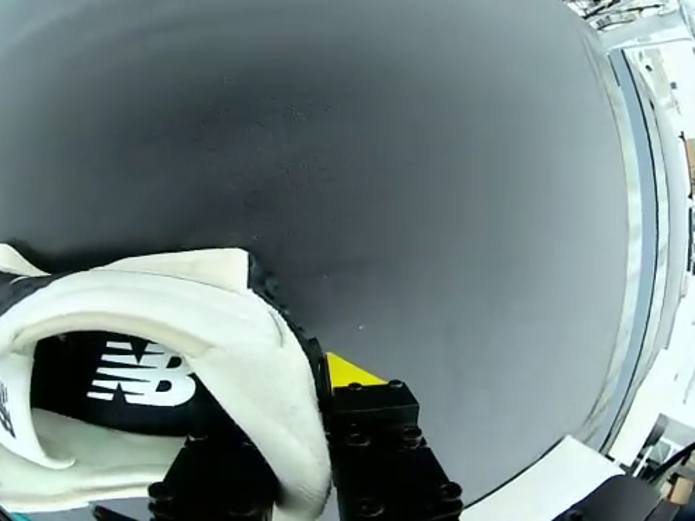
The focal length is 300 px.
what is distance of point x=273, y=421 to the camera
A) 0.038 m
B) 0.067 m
B)

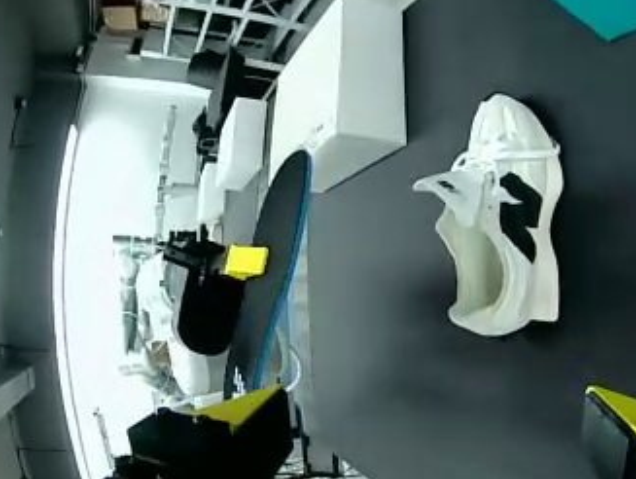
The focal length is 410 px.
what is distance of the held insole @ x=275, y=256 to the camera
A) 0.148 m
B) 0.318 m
B)

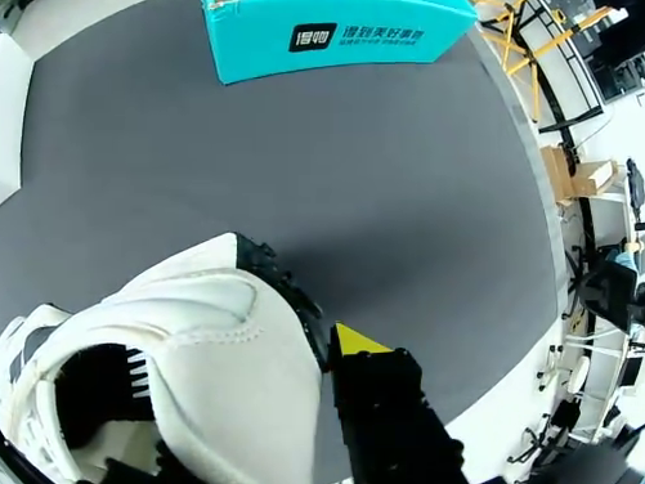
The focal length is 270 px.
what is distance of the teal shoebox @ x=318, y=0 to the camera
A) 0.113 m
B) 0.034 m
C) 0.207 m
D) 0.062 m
C)

